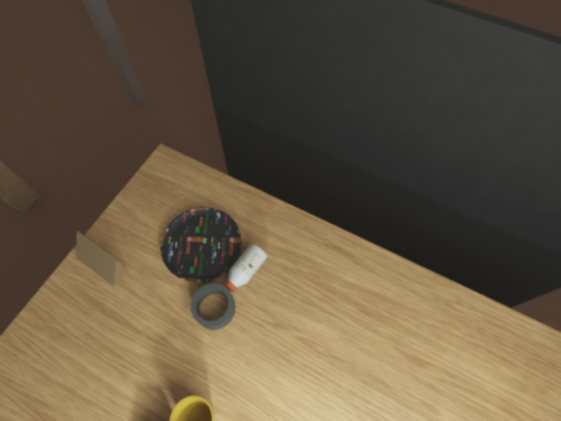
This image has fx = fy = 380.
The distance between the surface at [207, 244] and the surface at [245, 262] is 14 cm.
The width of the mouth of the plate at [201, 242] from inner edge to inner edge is 21 cm.
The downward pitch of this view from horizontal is 63°.
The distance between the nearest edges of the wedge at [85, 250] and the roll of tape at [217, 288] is 20 cm.
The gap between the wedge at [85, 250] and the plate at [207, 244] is 9 cm.
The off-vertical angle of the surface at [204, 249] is 90°.
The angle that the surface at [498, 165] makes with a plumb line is 0°.
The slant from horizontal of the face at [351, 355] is 0°.
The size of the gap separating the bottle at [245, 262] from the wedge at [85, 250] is 25 cm.
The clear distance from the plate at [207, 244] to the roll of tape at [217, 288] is 2 cm.
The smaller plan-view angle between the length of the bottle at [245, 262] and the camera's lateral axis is 54°.
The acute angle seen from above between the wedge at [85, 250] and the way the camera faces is 57°.
